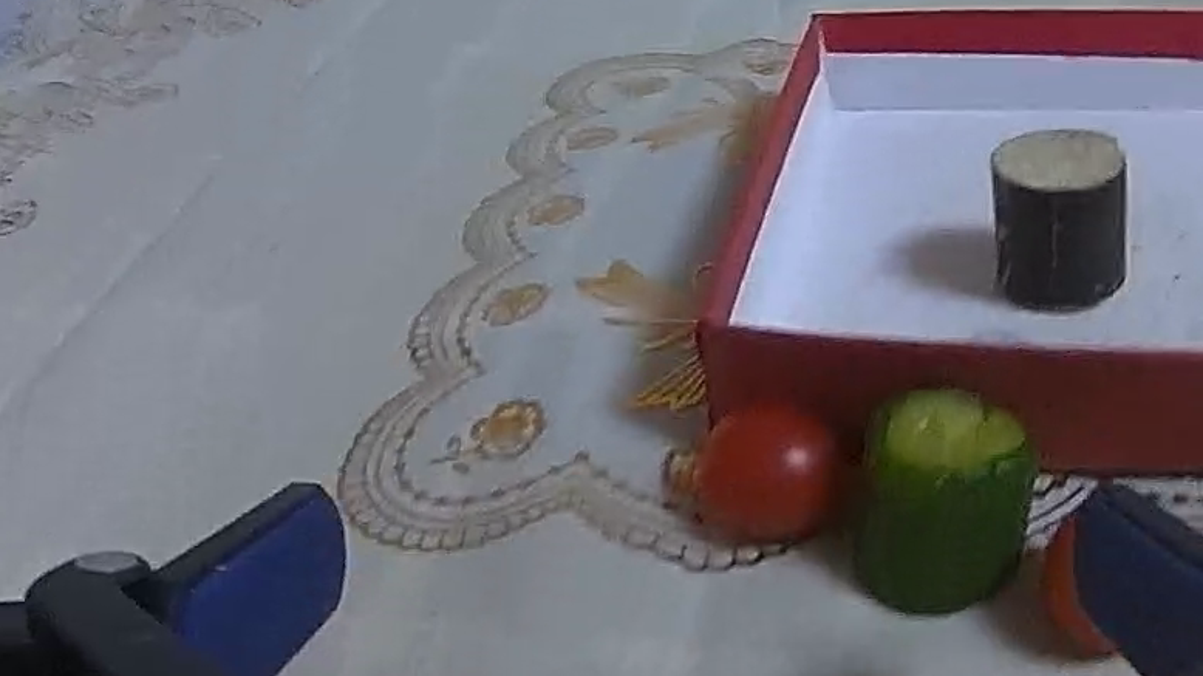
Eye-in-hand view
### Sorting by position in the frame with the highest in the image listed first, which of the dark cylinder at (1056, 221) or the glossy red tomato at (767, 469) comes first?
The dark cylinder.

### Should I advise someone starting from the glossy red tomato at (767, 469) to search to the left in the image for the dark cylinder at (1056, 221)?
No.

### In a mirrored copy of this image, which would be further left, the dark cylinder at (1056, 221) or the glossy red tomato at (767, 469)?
The dark cylinder.

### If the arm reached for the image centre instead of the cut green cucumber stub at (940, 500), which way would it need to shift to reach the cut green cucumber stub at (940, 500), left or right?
Right.

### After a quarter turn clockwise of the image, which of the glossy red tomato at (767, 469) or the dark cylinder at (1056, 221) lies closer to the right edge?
The dark cylinder.

